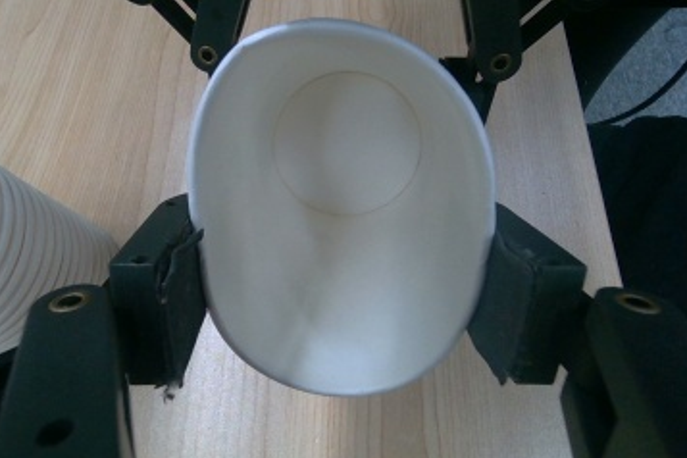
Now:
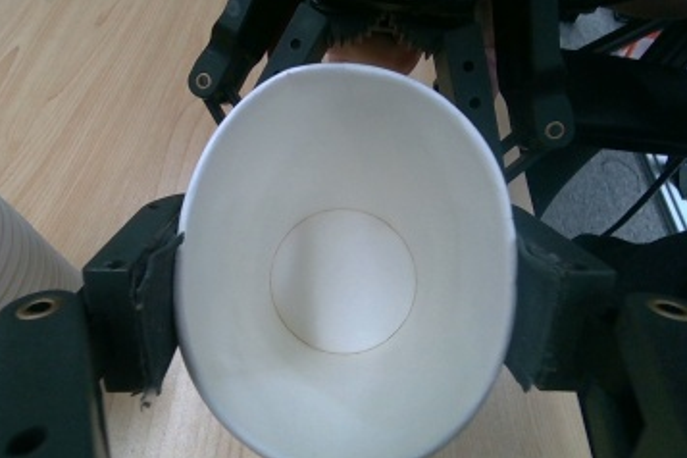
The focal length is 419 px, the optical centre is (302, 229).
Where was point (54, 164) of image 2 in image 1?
[45, 106]
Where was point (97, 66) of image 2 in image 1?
out of view
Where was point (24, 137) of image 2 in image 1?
[9, 80]
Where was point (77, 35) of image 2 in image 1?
out of view
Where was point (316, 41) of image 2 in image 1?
moved
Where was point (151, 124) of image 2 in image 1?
[138, 47]
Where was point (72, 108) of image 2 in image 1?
[53, 41]
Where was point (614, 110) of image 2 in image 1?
out of view
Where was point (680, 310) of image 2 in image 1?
on the gripper
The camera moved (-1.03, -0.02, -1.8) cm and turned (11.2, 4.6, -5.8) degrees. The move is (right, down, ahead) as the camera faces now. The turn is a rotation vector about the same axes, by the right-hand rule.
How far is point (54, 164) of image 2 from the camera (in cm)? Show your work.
Same point in image 1: (45, 106)
Lens distortion: small
Corrected for the turn = (45, 106) rotated by (-11.2, -4.6, 5.8) degrees = (19, 160)
Disparity in x = 19 - 54 = -35 px
Pixels from centre = 19 - 302 = -283 px
Depth = (focal length * move right - pixels from centre * move ahead) / disparity = (419 * (-1.03) - (-283) * (-1.8)) / (-35) = (-431.57 - 509.4) / (-35) = -940.97 / (-35) = 26.9 cm
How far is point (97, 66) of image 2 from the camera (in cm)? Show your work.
Same point in image 1: out of view, so can't triangulate
Depth by eye ~ 32.0 cm
